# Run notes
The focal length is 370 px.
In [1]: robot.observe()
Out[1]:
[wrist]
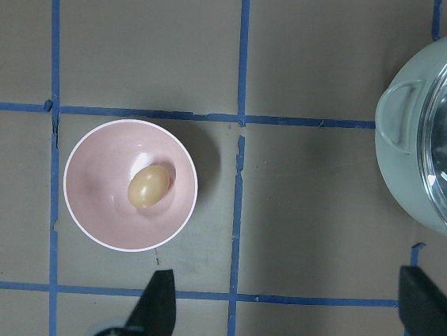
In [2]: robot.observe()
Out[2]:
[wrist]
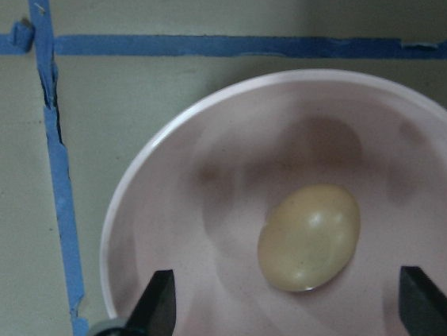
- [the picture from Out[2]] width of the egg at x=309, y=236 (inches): 1.8
